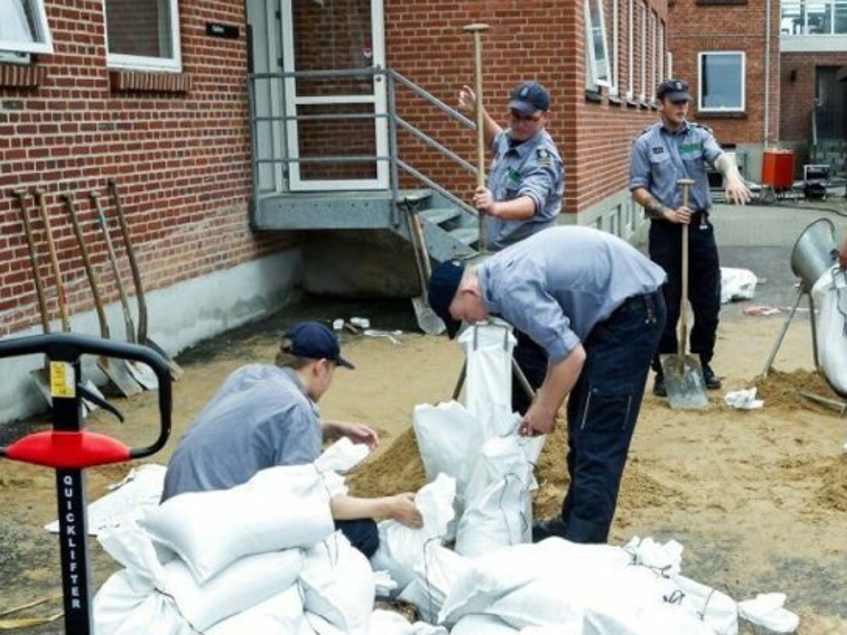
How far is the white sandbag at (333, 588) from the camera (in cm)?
381.2
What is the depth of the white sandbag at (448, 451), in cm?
491.0
